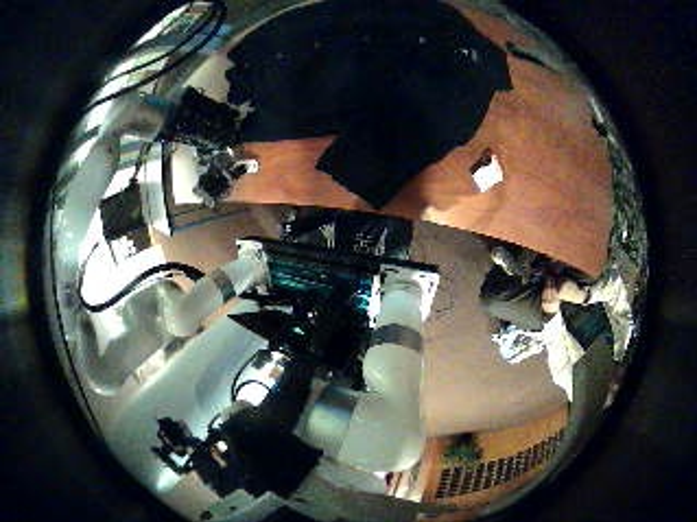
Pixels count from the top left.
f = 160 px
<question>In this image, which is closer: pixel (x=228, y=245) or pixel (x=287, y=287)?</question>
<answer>pixel (x=287, y=287)</answer>
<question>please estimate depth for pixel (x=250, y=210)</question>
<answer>128.9 cm</answer>
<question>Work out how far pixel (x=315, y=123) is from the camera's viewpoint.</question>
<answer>22.3 cm</answer>
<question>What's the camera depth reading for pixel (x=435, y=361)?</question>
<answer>132.2 cm</answer>
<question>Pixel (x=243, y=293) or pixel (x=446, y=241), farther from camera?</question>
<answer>pixel (x=446, y=241)</answer>
